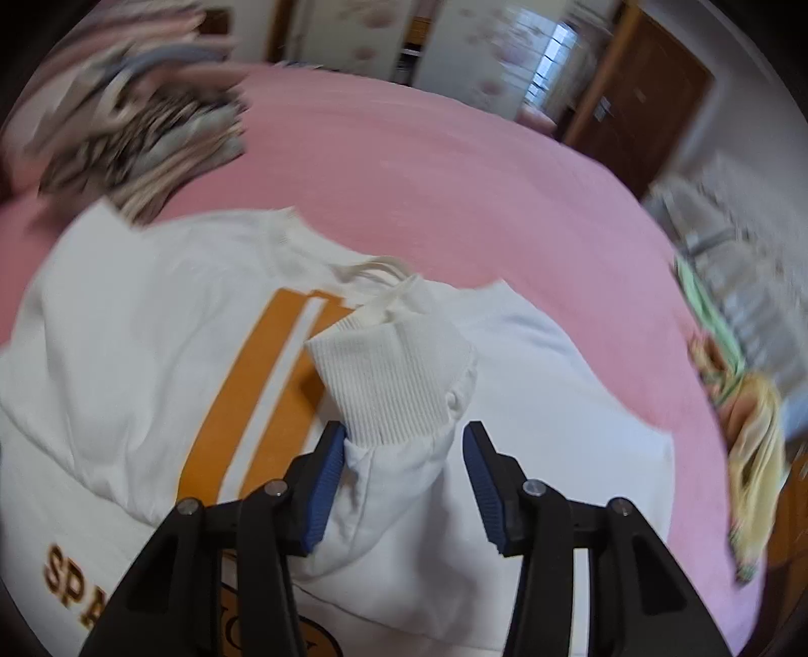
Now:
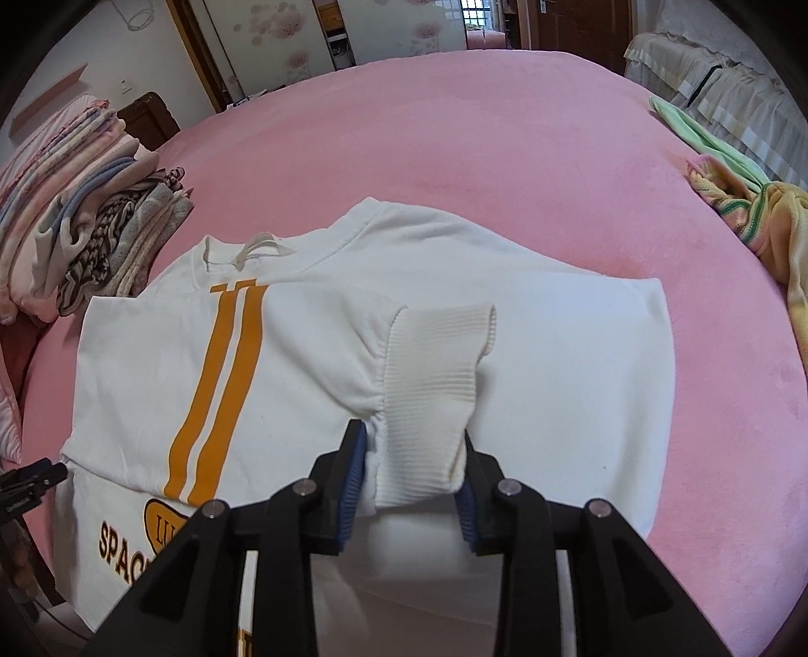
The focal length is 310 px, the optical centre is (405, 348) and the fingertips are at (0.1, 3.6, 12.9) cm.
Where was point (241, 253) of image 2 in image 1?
[359, 266]
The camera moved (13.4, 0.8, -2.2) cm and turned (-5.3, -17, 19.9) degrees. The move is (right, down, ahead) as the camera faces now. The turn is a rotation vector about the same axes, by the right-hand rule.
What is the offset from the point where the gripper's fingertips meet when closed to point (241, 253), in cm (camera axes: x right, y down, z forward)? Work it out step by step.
In image 1: (359, 266)
Lens distortion: too large to triangulate
Estimated depth ≈ 21.3 cm
Right of the camera ≈ -13.0 cm
Down from the camera ≈ -7.5 cm
Offset = (right, down, depth) - fingertips = (-13.0, -7.5, 21.3) - (0.1, 3.6, 12.9) = (-13.1, -11.1, 8.4) cm
Between the fingers? no
